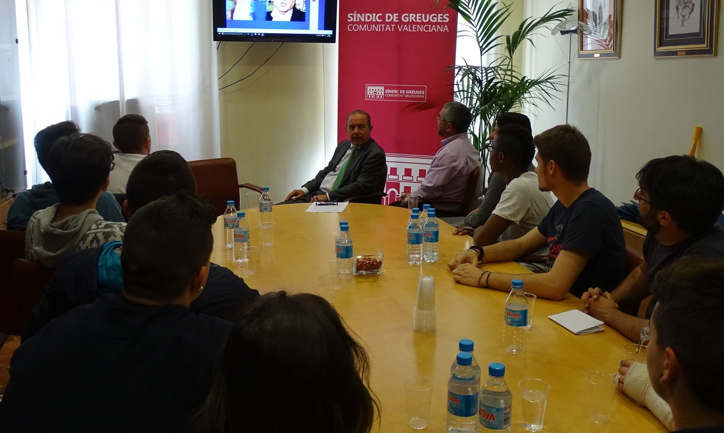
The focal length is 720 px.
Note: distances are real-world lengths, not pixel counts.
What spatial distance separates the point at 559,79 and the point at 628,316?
4.04 m

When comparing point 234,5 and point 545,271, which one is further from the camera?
point 234,5

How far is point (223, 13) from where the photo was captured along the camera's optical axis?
6.01 meters

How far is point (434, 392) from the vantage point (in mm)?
1886

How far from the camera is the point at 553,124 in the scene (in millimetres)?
6184

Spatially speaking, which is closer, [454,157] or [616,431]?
[616,431]

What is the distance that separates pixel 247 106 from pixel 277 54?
534 mm

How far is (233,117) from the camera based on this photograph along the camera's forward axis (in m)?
6.54

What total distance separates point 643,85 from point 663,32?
0.38 m

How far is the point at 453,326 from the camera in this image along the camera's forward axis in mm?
2365

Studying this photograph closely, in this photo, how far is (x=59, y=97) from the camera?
19.7 ft

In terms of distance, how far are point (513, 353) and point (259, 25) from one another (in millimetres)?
4656

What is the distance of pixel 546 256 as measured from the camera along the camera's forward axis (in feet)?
11.7

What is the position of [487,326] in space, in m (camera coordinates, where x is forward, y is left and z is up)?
(2.37, -0.41, -0.36)

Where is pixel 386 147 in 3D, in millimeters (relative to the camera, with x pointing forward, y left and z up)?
(6290, -217, 599)

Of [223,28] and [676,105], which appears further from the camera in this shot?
[223,28]

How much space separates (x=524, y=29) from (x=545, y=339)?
4450mm

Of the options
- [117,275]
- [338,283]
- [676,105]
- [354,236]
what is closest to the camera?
[117,275]

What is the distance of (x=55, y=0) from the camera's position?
5.89 meters

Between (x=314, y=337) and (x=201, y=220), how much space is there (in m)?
0.79

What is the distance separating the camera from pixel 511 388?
189cm

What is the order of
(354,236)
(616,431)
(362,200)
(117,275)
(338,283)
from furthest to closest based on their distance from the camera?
1. (362,200)
2. (354,236)
3. (338,283)
4. (117,275)
5. (616,431)

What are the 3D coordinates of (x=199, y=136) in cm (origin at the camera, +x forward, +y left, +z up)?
(638, 142, 70)
